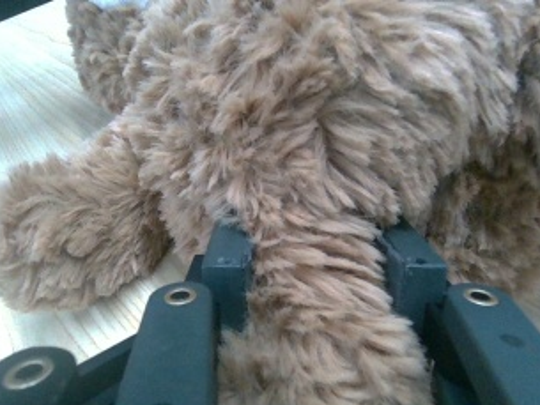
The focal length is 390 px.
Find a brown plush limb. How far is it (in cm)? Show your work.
Location: (71, 237)
Opposite edges: (33, 164), (91, 299)
Size in the image = √((91 - 33)² + (299 - 164)²) = 147 px
Physical size ≈ 5.2 cm
Distance from the camera = focal length · physical size / size in the image = 390 · 5.2 / 147 = 13.8 cm
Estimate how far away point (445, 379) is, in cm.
7.0
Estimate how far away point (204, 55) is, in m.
0.084
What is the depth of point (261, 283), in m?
0.078
